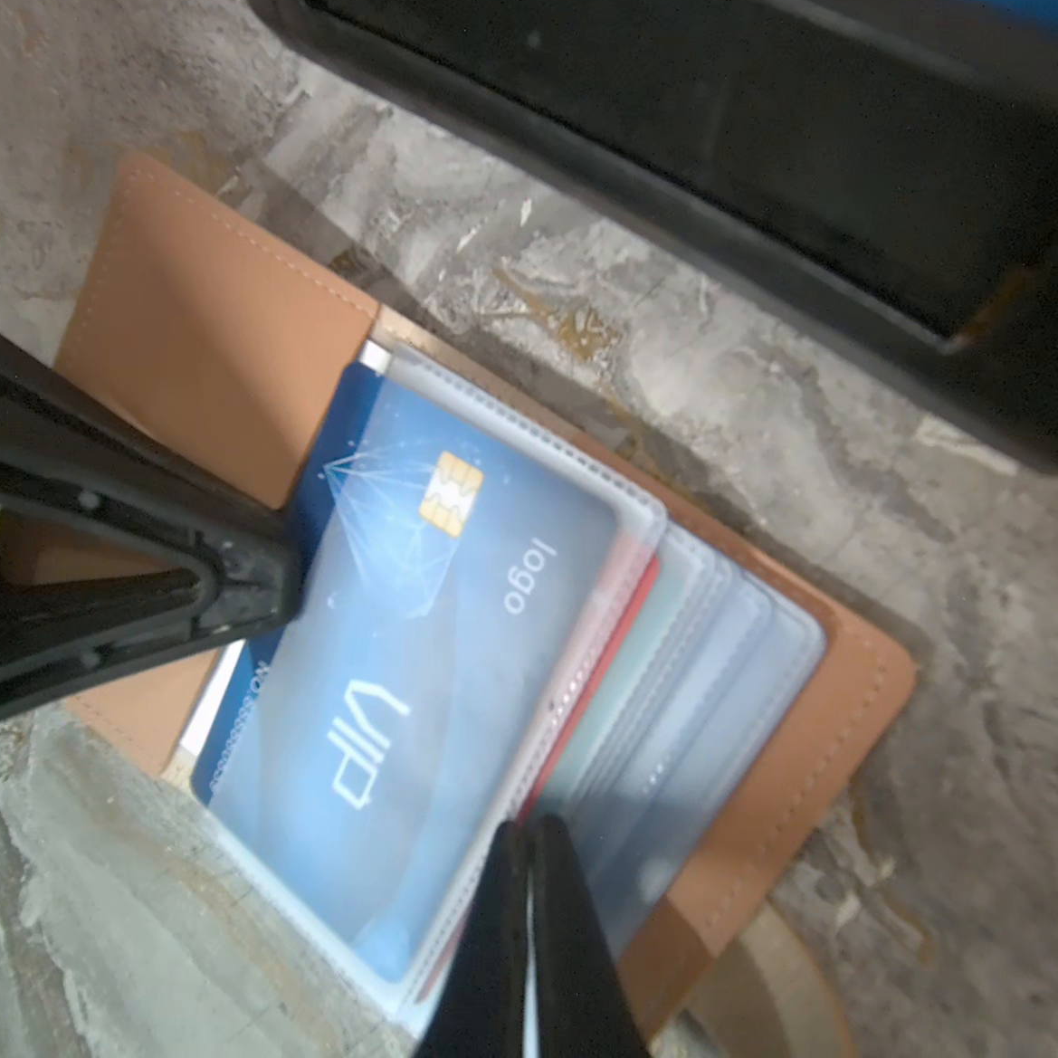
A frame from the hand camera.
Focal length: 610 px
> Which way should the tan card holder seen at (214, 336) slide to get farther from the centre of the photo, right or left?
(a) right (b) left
b
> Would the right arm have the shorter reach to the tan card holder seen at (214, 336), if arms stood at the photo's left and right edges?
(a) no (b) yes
a
